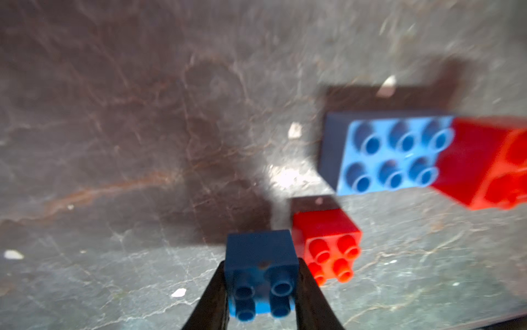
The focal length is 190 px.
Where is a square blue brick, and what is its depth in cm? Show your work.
Location: (260, 256)
Opposite edges: (225, 278), (297, 273)
Size in the image = sqrt((297 - 225)^2 + (278 - 273)^2) = 72 px
Physical size ≈ 3.1 cm
Depth = focal length * physical size / size in the image = 190 * 3.1 / 72 = 8.2 cm
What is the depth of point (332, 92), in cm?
8.4
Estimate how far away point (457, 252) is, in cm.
15.9
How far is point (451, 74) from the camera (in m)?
0.092
